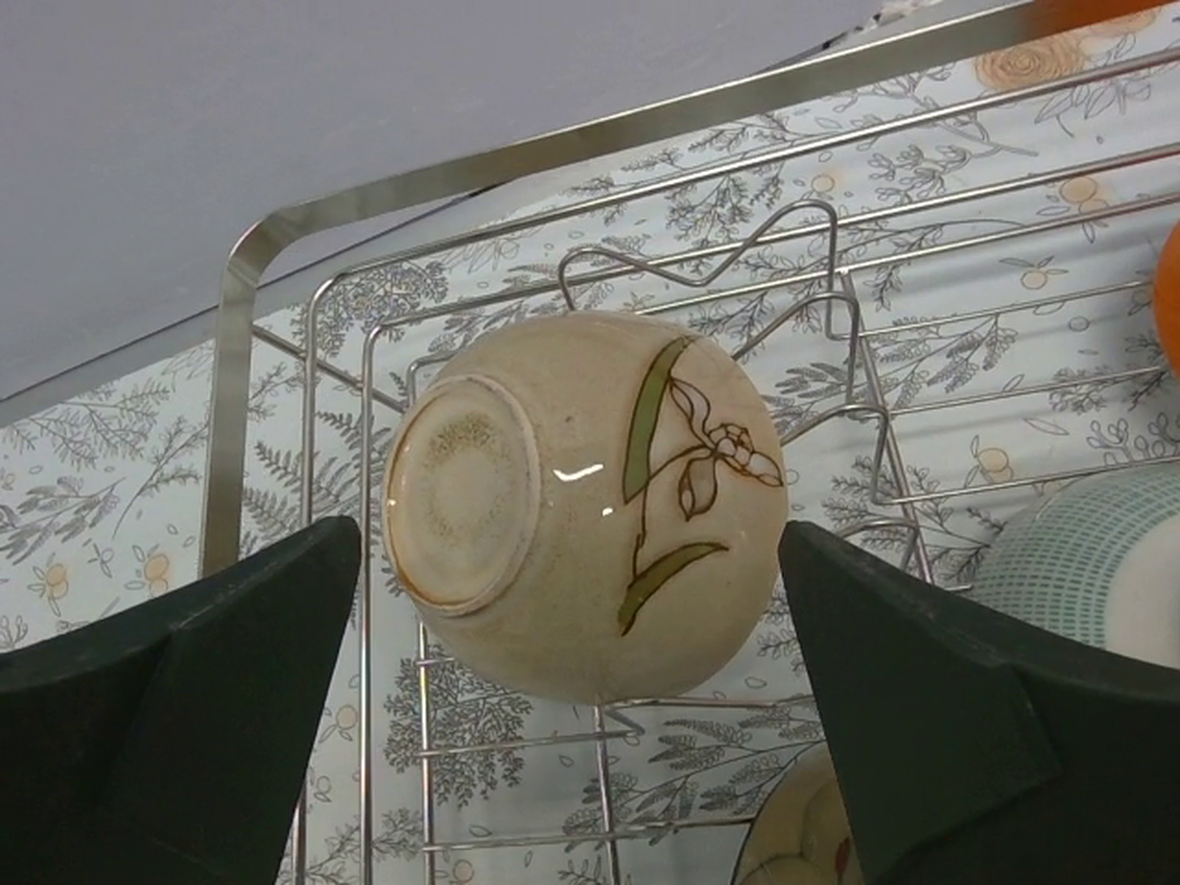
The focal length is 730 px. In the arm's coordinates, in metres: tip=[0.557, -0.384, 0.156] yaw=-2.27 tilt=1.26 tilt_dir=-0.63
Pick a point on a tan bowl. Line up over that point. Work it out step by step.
Tan bowl: at (583, 507)
Going straight down, the gripper lands at: (578, 546)
Gap right in the picture ≈ 0.001 m
Gap up in the picture ≈ 0.008 m
Picture right, in the arm's axes = (cos(yaw), sin(yaw)) = (cos(-2.27), sin(-2.27)) = (-0.644, -0.765)
Picture up, in the arm's axes = (-sin(yaw), cos(yaw)) = (0.765, -0.644)
Move = gap right × picture right + gap up × picture up = 0.001 × (-0.644, -0.765) + 0.008 × (0.765, -0.644) = (0.005, -0.006) m
Goal = tip + move = (0.557, -0.384) + (0.005, -0.006) = (0.562, -0.390) m
Distance to move = √(0.005² + (-0.006)²) = 0.008 m
Lined up before moving (within 0.02 m)? 0.008 < 0.02, so yes
